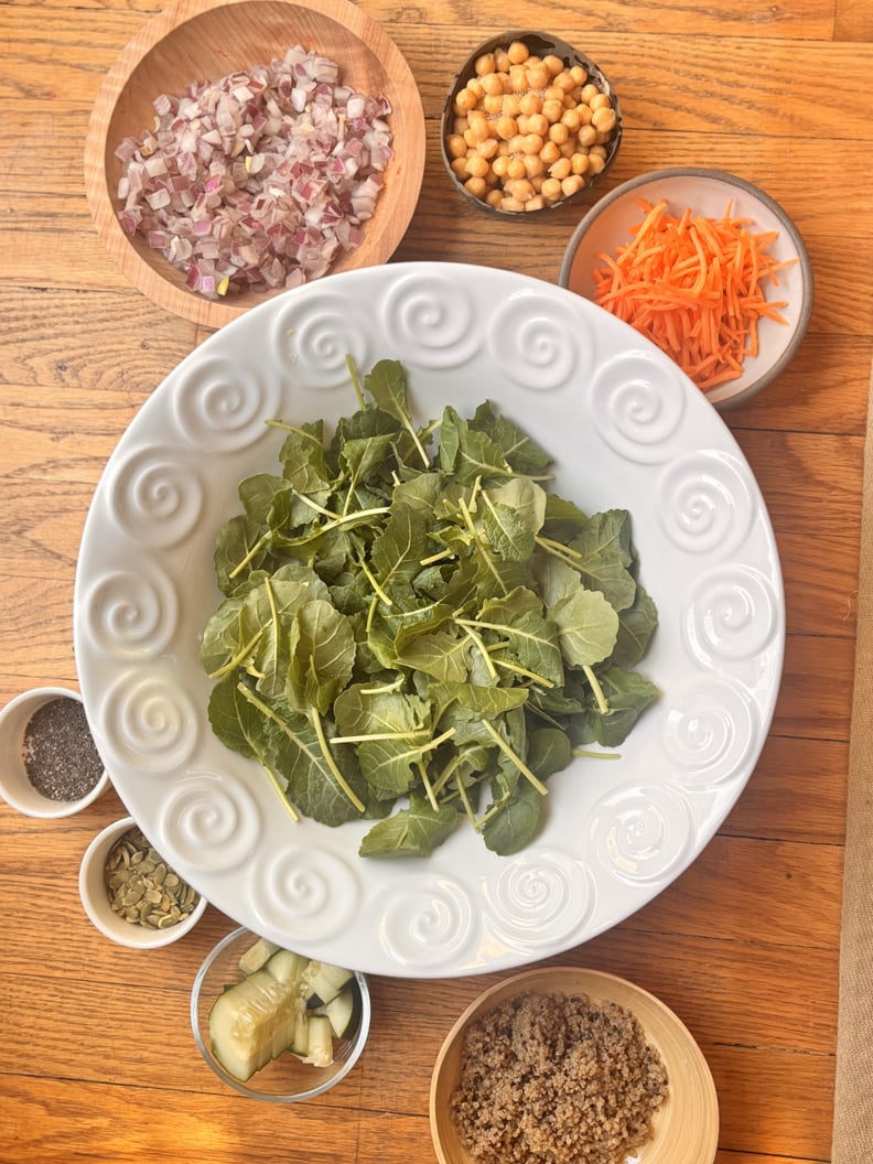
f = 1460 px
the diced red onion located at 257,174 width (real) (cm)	16.9
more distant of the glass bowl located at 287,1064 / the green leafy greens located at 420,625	glass bowl
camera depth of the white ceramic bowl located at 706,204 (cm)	84.9
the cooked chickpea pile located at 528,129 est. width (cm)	9.6
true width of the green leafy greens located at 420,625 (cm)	25.5
